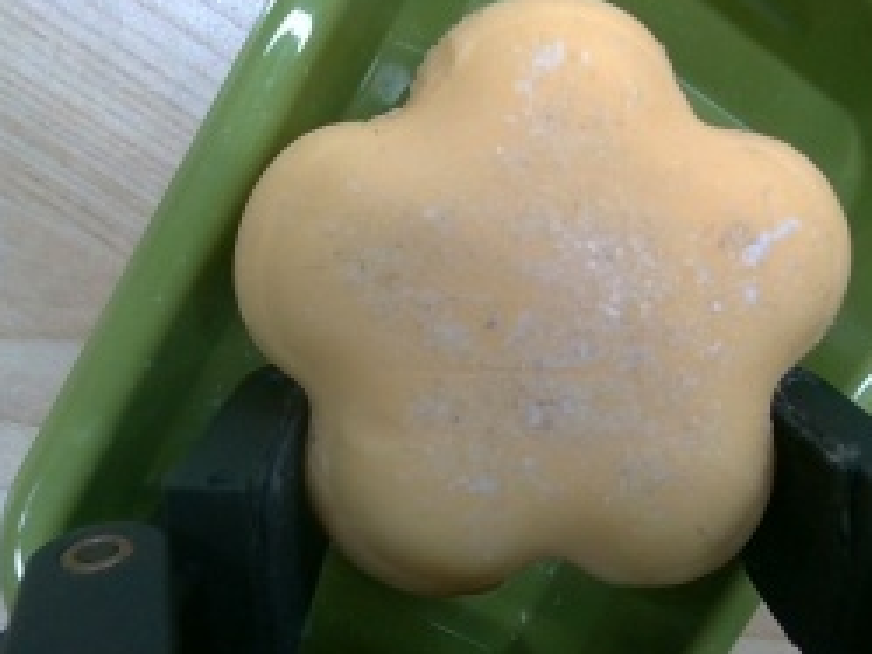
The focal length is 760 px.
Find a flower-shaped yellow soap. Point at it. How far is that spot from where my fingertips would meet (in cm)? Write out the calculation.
Where the fingertips would meet: pixel (542, 432), depth: about 11.2 cm
Flower-shaped yellow soap: pixel (541, 260), depth: about 7.0 cm
Ahead = object depth - fingertip depth = 7.0 - 11.2 = -4.2 cm
Right of the fingertips: about -0.3 cm
Down from the fingertips: about -1.8 cm
Distance = sqrt(ahead^2 + right^2 + down^2) = sqrt((-4.2)^2 + (-0.3)^2 + (-1.8)^2) = 4.6 cm
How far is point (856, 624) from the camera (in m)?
0.073
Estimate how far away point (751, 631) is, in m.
0.149
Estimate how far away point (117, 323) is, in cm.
8.4
